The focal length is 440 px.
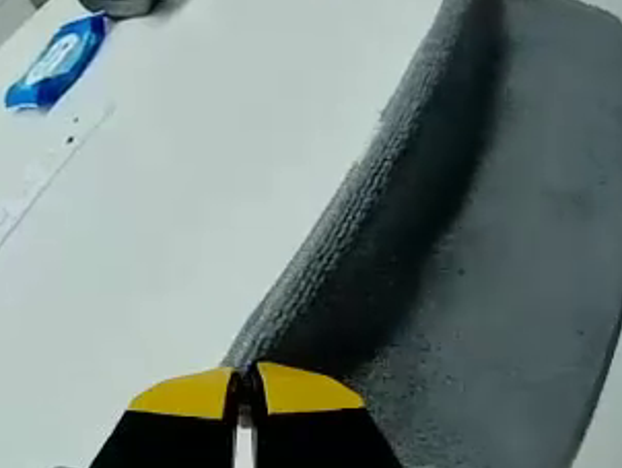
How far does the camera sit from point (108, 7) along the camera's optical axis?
21.02 inches

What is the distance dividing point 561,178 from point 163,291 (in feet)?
0.869

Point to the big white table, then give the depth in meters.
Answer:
(132, 225), 0.323 meters

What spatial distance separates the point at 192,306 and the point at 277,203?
0.090 metres

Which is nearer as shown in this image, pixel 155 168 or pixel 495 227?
pixel 495 227

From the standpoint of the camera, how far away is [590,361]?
0.187m

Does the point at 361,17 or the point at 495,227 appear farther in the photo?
the point at 361,17

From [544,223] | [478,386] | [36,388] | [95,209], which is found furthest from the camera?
[95,209]

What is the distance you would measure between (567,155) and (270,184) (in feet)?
0.666

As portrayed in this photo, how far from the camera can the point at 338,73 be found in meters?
0.351

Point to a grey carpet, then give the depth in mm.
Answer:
[524,203], 227 mm

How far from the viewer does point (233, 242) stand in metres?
0.290

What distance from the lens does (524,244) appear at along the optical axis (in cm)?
21.7

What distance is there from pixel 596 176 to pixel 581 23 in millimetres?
149

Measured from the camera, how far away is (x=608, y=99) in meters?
0.245

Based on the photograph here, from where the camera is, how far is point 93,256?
31.7 cm

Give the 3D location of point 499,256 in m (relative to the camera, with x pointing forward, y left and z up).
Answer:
(0.216, -0.100, -0.015)

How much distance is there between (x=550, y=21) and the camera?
280 millimetres

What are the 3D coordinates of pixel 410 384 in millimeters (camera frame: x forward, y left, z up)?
(190, -47, -70)
